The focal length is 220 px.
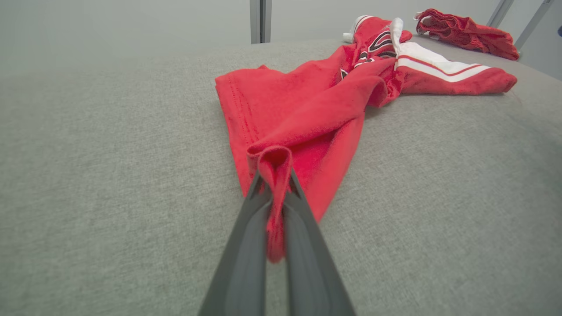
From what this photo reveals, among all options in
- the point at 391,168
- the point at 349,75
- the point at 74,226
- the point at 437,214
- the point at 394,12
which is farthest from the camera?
the point at 394,12

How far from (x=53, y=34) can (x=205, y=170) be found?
0.65m

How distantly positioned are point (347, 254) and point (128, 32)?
684mm

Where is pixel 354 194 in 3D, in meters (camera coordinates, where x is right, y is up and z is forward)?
(0.054, -0.031, 0.155)

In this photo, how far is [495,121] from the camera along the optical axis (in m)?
0.23

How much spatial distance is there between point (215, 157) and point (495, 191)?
0.23 meters

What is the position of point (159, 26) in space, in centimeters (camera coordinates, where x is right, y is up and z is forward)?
(-30.8, 32.5, 54.0)

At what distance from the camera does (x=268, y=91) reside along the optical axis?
185 millimetres

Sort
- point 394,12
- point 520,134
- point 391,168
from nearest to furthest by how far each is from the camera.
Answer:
point 391,168 < point 520,134 < point 394,12

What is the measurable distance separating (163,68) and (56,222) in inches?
8.31

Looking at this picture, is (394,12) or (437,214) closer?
(437,214)

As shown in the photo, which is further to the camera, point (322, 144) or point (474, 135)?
point (474, 135)

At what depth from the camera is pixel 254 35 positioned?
638 millimetres

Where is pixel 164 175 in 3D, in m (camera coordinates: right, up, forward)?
(-0.082, -0.016, 0.153)

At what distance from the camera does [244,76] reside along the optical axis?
191 millimetres

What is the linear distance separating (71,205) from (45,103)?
0.525ft

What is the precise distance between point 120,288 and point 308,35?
75.2 centimetres

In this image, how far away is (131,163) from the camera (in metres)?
0.16

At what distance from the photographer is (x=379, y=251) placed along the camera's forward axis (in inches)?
5.18

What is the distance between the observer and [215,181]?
0.15 m

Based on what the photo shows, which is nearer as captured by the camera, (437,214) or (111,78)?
(437,214)

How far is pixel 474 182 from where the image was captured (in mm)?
171

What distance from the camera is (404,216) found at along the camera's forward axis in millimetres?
148
